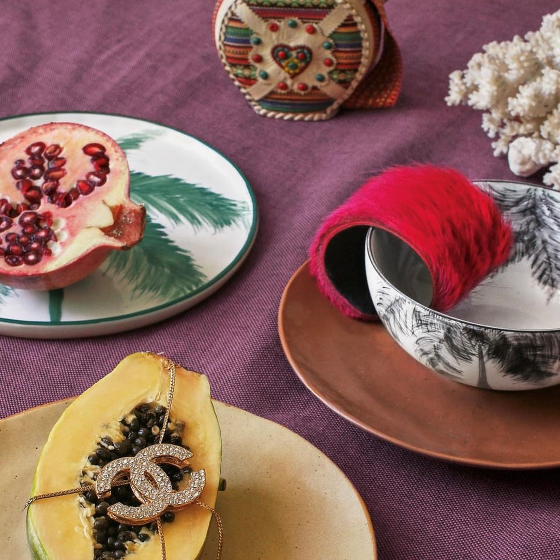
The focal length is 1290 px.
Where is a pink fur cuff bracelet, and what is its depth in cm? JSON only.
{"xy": [420, 225], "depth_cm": 82.7}
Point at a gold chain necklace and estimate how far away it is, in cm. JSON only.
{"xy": [152, 511], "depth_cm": 69.6}
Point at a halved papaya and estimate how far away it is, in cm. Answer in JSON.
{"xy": [80, 464], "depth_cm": 71.8}
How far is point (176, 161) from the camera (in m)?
1.116
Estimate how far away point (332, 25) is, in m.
1.126
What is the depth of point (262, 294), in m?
0.986
